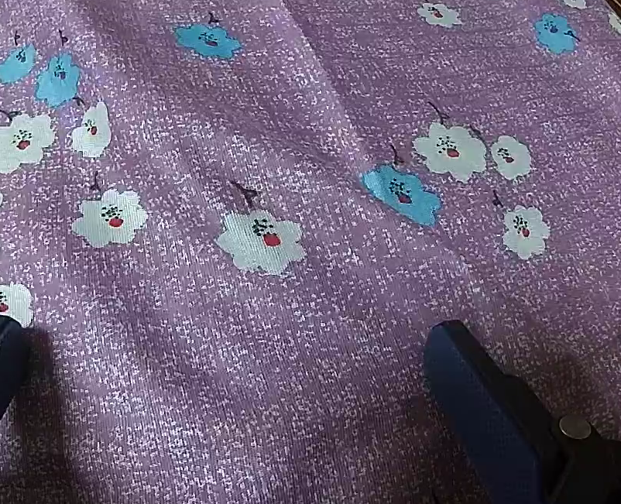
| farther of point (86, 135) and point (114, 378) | point (86, 135) |
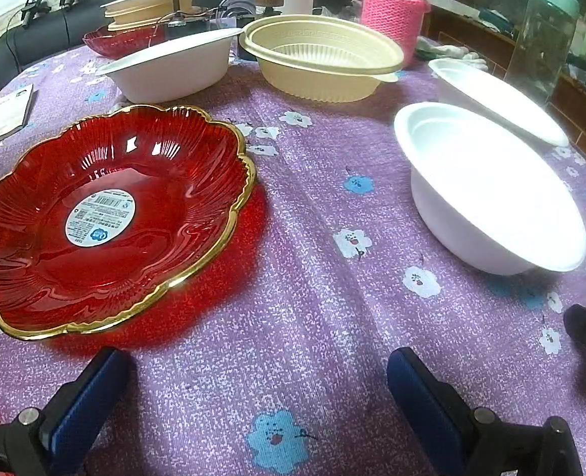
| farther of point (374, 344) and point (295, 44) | point (295, 44) |
